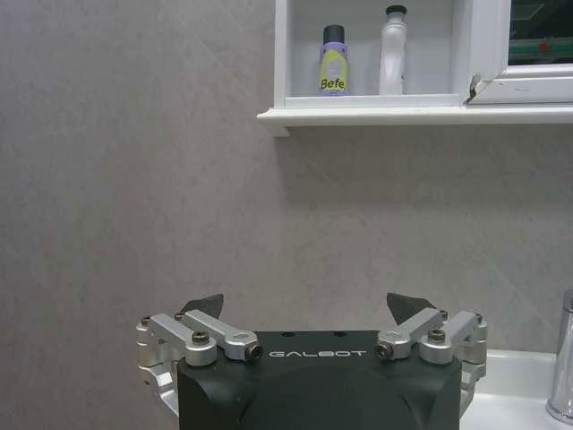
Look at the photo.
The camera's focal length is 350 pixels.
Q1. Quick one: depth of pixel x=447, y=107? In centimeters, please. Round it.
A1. 49 centimeters

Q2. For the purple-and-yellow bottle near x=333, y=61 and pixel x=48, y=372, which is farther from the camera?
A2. Pixel x=48, y=372

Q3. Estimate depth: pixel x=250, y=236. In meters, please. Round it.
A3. 0.65 meters

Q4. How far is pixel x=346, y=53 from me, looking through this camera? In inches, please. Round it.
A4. 22 inches

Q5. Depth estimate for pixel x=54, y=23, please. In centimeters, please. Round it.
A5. 68 centimeters

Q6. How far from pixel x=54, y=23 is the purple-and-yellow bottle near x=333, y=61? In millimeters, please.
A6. 560 millimeters

